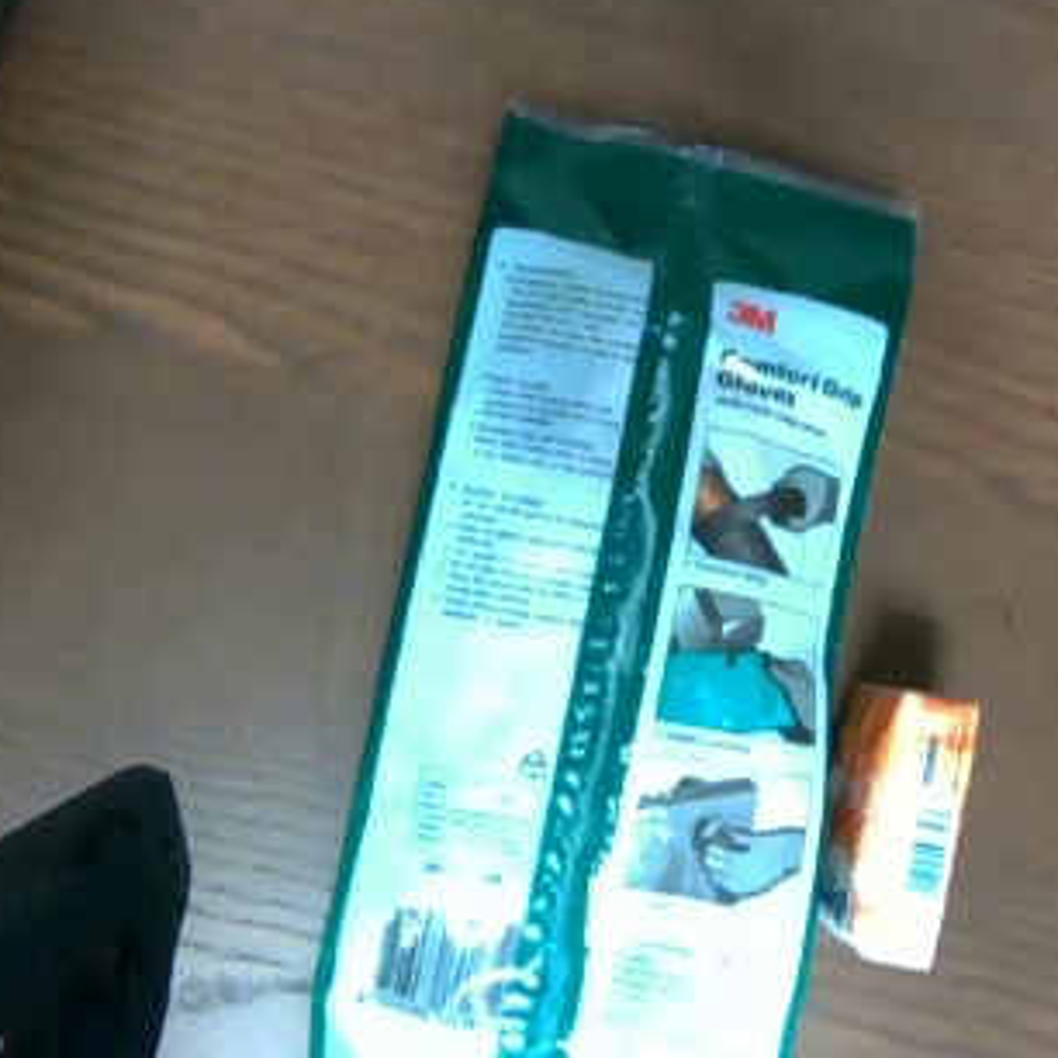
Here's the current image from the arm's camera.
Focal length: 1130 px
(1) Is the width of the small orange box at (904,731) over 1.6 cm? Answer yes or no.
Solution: yes
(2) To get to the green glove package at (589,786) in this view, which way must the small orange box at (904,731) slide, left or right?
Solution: left
